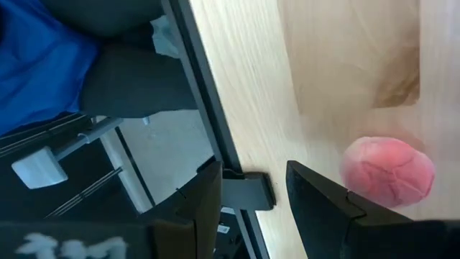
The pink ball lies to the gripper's right.
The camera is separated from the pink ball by 84 mm.
